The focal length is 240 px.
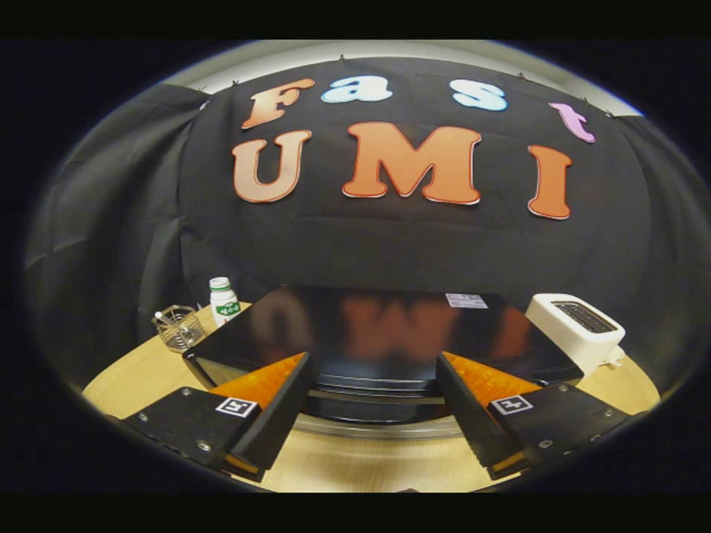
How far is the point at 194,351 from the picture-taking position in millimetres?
173

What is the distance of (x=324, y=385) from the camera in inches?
5.88

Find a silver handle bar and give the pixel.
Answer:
(376, 428)

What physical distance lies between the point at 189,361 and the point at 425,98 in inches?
27.44

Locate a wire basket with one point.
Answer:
(179, 327)

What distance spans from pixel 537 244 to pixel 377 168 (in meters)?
0.45

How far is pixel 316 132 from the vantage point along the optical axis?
0.50m

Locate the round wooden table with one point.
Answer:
[132, 377]

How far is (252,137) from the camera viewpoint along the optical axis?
0.54 meters

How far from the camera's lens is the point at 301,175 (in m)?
0.55

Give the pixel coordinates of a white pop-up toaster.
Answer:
(580, 329)

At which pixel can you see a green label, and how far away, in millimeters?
[223, 300], 385 millimeters

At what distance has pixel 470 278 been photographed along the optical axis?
534 mm

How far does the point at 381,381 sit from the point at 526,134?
0.66 metres

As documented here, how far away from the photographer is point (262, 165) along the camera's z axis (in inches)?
22.10

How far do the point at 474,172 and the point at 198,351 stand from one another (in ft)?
1.98

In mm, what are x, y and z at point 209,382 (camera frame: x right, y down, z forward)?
(-155, 135, 183)

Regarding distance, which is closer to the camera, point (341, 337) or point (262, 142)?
point (341, 337)

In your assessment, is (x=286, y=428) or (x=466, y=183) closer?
(x=286, y=428)

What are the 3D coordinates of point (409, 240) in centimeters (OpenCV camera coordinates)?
(12.6, -7.1, 54.5)

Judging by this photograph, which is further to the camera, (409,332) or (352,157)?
(352,157)

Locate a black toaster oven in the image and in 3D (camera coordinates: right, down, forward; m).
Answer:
(376, 333), at (0.020, 0.075, 0.225)

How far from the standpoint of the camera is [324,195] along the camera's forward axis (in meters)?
0.55
